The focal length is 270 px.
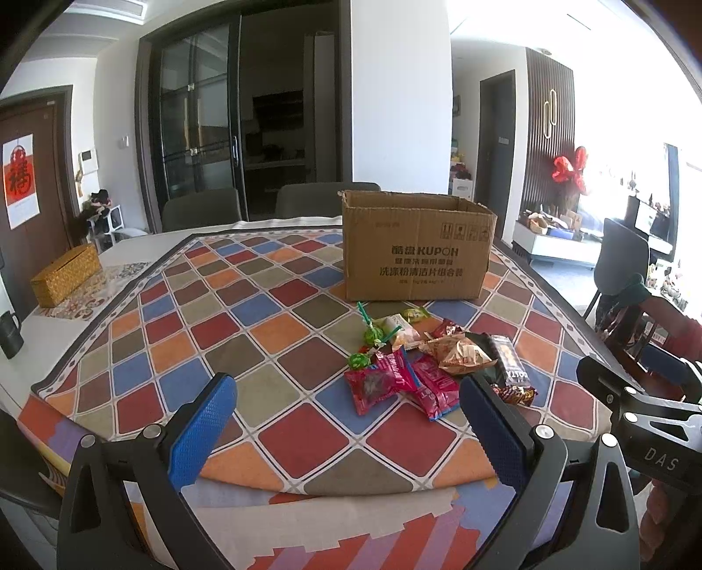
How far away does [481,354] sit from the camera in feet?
0.86

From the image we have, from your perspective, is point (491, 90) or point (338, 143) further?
point (491, 90)

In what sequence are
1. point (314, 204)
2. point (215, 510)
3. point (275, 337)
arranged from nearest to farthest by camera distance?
1. point (215, 510)
2. point (275, 337)
3. point (314, 204)

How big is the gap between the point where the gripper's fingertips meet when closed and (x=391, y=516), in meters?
0.15

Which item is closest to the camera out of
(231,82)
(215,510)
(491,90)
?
(215,510)

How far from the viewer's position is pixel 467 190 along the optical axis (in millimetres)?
3300

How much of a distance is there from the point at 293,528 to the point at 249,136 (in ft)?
13.13

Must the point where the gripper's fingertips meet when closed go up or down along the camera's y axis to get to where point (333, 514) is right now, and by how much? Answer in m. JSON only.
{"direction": "down", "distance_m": 0.139}

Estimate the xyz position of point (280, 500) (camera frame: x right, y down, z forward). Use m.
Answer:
(-0.056, 0.169, 0.174)

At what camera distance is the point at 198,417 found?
0.236ft

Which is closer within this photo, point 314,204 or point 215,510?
point 215,510

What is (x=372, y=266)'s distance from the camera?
1.280 feet

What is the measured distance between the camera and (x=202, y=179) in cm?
157.7

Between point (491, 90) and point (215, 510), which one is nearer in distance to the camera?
point (215, 510)

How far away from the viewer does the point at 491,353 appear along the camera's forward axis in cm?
30.4

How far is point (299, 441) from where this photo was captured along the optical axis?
8.96 inches

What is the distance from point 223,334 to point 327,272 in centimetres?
23.6

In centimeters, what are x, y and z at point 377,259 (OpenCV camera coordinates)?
(4.3, -5.6, 38.3)

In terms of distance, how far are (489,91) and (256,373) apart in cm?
399.7

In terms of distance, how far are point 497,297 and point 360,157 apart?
1.29m

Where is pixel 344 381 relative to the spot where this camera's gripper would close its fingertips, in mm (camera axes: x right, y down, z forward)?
(-3, 59, 164)

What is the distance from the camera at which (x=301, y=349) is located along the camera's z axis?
339 millimetres

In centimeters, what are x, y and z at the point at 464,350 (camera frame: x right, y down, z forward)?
(12.4, 5.6, 26.4)

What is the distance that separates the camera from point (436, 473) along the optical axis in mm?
191

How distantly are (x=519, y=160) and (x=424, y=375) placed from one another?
9.322 ft

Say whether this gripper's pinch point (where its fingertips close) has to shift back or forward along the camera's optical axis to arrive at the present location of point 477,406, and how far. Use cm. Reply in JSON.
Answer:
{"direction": "back", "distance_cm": 4.4}

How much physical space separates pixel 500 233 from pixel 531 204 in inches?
23.57
